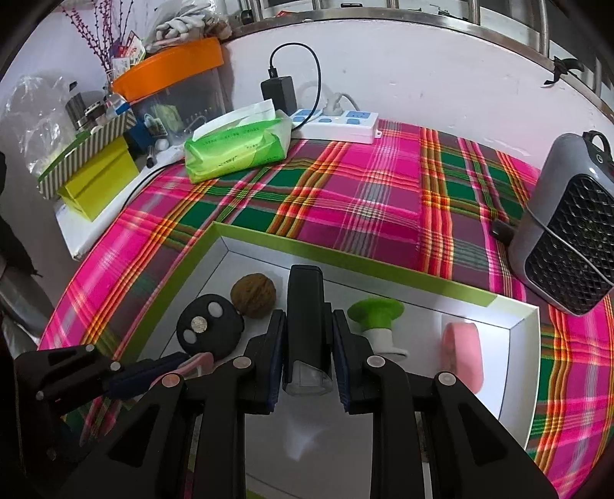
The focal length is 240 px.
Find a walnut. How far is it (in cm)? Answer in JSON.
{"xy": [253, 294], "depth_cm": 14.3}
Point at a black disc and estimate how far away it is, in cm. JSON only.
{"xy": [209, 324], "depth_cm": 13.2}
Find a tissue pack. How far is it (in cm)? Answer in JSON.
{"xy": [238, 148], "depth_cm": 25.8}
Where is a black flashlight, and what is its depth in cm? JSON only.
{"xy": [305, 307], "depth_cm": 11.1}
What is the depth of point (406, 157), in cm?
26.1
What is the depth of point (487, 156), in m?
0.26
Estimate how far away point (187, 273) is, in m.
0.16
